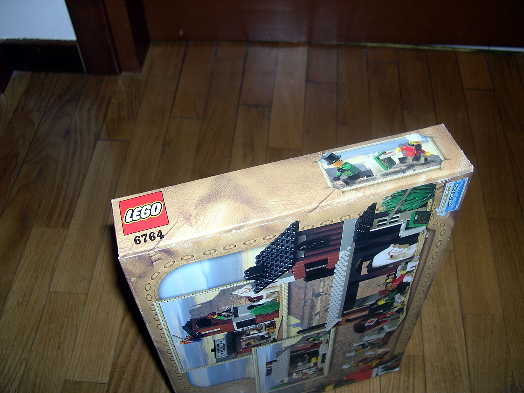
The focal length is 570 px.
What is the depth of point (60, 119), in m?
1.019
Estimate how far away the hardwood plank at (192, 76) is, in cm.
108.2
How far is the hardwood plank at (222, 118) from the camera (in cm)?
103.6
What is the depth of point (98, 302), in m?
0.823
